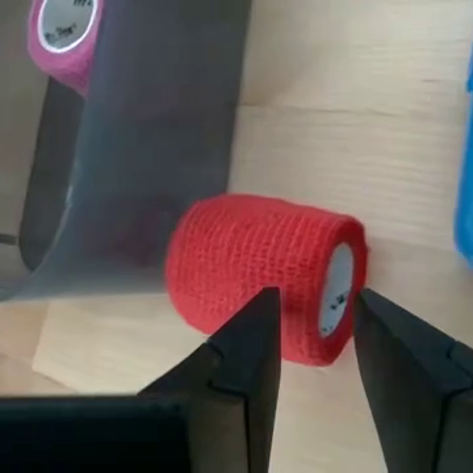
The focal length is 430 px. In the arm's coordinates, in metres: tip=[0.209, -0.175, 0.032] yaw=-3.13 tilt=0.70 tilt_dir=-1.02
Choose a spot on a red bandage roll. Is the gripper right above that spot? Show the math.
Red bandage roll: pixel (264, 275)
Going straight down, the gripper lands at: (327, 308)
Offset right in the image ≈ -0.016 m
Offset up in the image ≈ 0.009 m
Image right, in the arm's axes = (cos(yaw), sin(yaw)) = (cos(-3.13), sin(-3.13)) = (-1.000, -0.012)
Image up, in the arm's axes = (-sin(yaw), cos(yaw)) = (0.012, -1.000)
Move = offset right × image right + offset up × image up = -0.016 × (-1.000, -0.012) + 0.009 × (0.012, -1.000) = (0.016, -0.009) m
Goal = tip + move = (0.209, -0.175) + (0.016, -0.009) = (0.225, -0.184) m
Distance to move = √(0.016² + (-0.009)²) = 0.018 m
Lined up (within 0.02 m)? 0.018 < 0.02, so yes
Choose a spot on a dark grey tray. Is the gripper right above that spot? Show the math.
Dark grey tray: pixel (146, 145)
Going straight down, the gripper lands at: (327, 308)
Offset right in the image ≈ -0.059 m
Offset up in the image ≈ 0.055 m
Image right, in the arm's axes = (cos(yaw), sin(yaw)) = (cos(-3.13), sin(-3.13)) = (-1.000, -0.012)
Image up, in the arm's axes = (-sin(yaw), cos(yaw)) = (0.012, -1.000)
Move = offset right × image right + offset up × image up = -0.059 × (-1.000, -0.012) + 0.055 × (0.012, -1.000) = (0.060, -0.054) m
Goal = tip + move = (0.209, -0.175) + (0.060, -0.054) = (0.269, -0.229) m
Distance to move = √(0.060² + (-0.054)²) = 0.081 m
Lined up (within 0.02 m)? 0.081 ≥ 0.02, so no
